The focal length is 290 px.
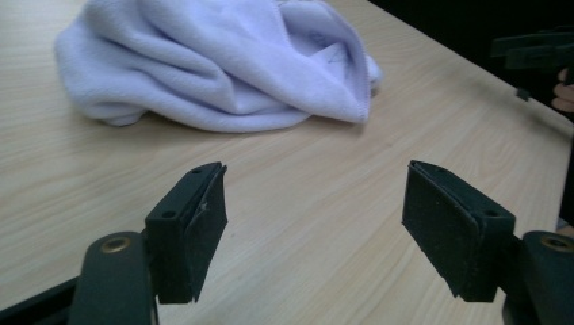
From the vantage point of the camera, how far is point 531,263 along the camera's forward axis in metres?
0.060

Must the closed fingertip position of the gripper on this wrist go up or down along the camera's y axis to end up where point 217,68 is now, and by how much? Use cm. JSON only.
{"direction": "up", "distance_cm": 7.4}

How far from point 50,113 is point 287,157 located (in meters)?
0.163

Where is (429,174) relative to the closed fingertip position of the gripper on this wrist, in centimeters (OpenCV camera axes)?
(3.5, -0.4, -2.2)

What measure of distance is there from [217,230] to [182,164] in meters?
0.118

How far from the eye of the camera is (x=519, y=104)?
0.474 m

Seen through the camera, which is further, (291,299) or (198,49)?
(198,49)

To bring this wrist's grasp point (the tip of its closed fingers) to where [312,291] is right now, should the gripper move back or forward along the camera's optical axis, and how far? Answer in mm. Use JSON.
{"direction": "forward", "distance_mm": 50}

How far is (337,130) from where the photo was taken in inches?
10.75

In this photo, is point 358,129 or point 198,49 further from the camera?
point 358,129

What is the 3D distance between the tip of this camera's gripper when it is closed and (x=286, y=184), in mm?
98

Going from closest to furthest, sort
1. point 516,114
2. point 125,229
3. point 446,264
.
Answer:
point 446,264, point 125,229, point 516,114

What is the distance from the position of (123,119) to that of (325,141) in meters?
0.157

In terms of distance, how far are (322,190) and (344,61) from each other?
0.485 feet

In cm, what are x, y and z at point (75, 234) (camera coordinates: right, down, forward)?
(-10.6, 3.6, 14.6)

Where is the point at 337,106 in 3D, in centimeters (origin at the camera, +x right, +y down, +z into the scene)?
(4.6, -5.1, 26.6)

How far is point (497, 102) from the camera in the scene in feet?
1.485

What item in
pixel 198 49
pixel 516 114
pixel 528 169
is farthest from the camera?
pixel 516 114

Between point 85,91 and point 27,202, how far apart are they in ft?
0.230

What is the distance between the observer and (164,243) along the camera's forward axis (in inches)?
2.61

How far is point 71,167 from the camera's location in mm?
170

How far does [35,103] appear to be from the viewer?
0.635 ft

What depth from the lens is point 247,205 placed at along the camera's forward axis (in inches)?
7.42

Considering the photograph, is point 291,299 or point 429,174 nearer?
point 429,174

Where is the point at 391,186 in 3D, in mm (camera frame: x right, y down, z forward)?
(86, 19, 242)

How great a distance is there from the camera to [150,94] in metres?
0.193

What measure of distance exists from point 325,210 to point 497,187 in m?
0.200
